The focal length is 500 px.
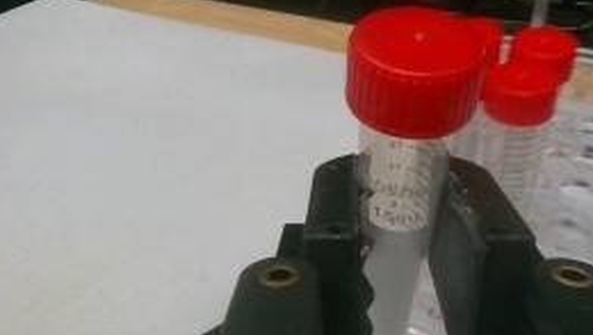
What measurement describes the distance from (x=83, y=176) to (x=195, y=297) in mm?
140

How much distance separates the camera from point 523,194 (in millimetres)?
159

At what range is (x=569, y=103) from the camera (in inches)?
8.79

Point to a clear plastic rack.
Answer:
[585, 174]

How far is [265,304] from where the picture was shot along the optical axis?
0.064m

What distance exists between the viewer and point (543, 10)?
1500 mm

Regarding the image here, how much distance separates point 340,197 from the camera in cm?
8.2

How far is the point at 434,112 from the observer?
0.059 m

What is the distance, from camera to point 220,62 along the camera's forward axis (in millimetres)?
449

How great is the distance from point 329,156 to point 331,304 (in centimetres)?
25.2

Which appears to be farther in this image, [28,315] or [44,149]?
[44,149]

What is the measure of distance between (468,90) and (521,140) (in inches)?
3.67

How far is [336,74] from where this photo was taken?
0.409m

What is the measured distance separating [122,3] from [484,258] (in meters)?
0.665

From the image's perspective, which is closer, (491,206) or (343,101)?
(491,206)

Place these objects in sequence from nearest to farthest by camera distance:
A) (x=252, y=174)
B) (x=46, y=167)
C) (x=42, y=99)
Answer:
(x=252, y=174) < (x=46, y=167) < (x=42, y=99)

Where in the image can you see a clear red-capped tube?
[407,185]

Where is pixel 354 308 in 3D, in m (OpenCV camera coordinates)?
(0.009, 0.022, 0.075)

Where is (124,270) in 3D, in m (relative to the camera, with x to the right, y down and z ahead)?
(-0.090, 0.054, 0.271)
